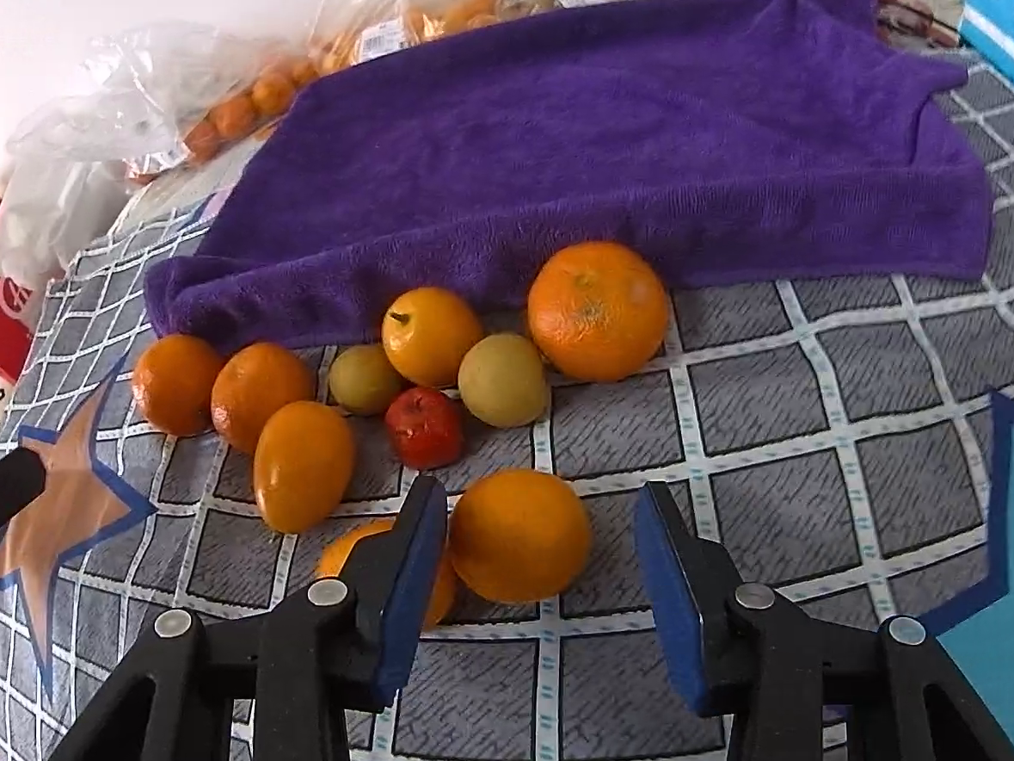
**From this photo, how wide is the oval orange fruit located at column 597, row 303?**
39 mm

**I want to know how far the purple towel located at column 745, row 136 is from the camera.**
203 mm

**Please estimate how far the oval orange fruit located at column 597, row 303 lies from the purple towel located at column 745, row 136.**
124 mm

